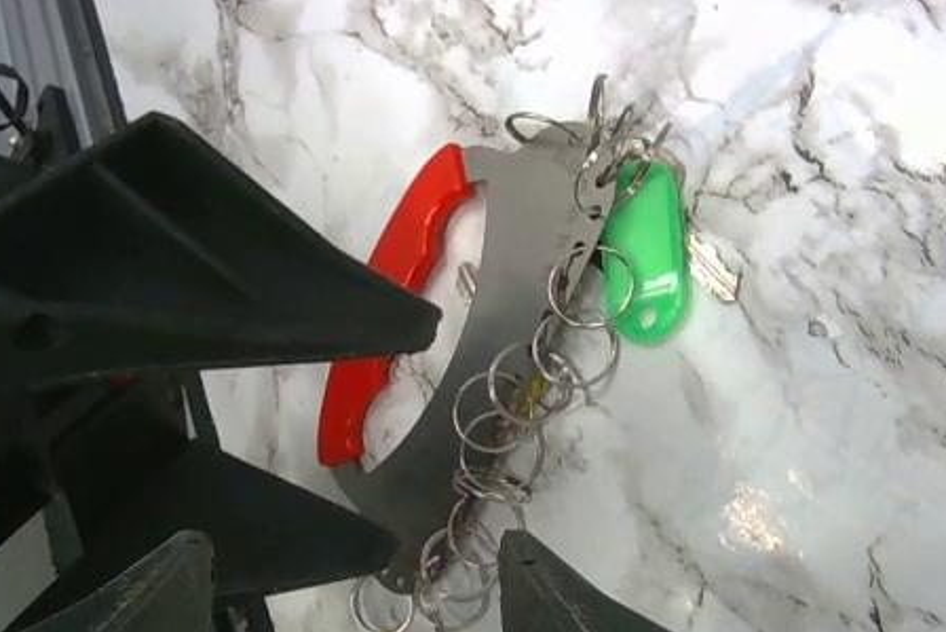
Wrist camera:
Q: Tell me the width of the green key seen at [645, 229] in the real world. Tell me briefly.
A: About 2cm, judging by the image.
Q: What is the longest measurement of the green key seen at [645, 229]? Tell me briefly.
A: close to 4cm
